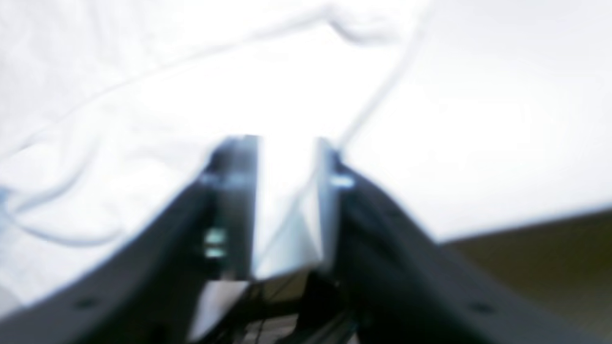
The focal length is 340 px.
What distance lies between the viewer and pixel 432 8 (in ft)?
0.48

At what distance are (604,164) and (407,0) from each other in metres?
0.10

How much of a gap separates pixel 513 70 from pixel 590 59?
2.4cm

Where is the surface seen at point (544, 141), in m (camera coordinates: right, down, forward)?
(0.084, -0.011, 0.126)

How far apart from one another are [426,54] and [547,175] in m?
0.06

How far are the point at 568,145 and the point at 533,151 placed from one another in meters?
0.01

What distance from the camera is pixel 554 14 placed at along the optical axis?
13.3 centimetres

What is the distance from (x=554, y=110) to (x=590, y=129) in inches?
0.49

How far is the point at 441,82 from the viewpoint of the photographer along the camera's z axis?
140 millimetres

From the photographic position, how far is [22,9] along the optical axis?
241 millimetres

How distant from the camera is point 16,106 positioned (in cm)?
22.1

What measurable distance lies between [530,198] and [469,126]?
0.03m

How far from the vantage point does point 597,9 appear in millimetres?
130

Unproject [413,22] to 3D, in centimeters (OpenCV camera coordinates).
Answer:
(4.5, -6.3, 14.8)

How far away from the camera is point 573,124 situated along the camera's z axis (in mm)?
124

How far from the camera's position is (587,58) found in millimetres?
127

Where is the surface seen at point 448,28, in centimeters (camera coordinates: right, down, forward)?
(5.8, -5.8, 14.4)

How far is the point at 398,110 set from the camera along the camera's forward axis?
143mm
